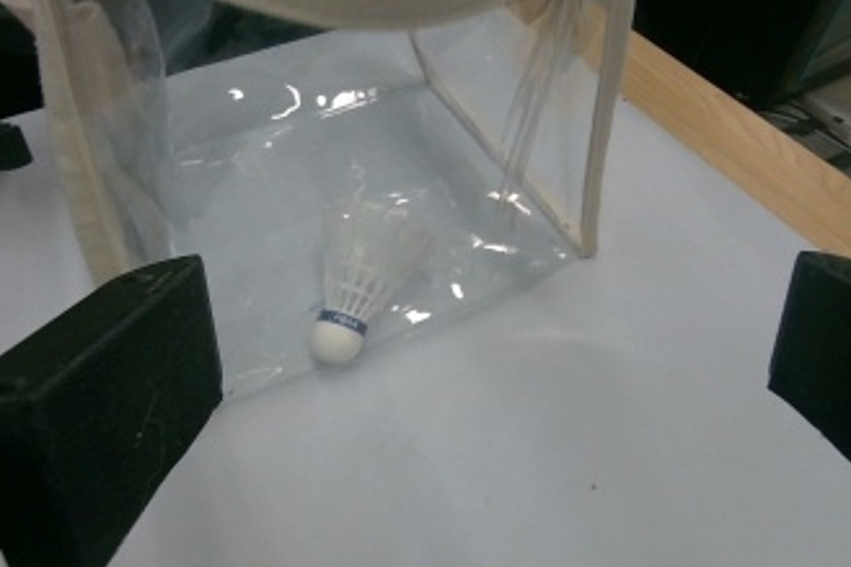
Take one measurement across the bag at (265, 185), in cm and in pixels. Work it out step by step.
Real span ≈ 23.3 cm
Edge pixels: (65, 185), (598, 185)
Span in pixels = 598 - 65 = 533 px
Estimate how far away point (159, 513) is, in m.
0.244
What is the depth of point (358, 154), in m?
0.388
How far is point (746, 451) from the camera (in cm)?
26.0
